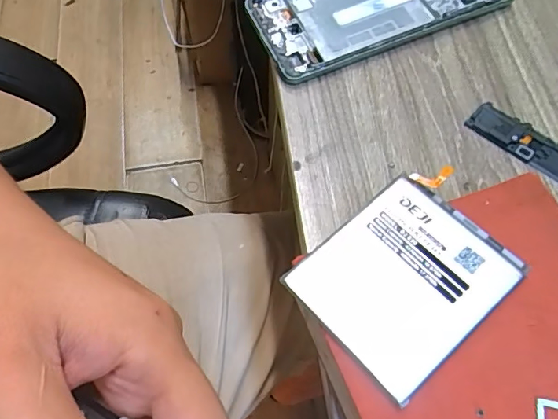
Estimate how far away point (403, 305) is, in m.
0.181
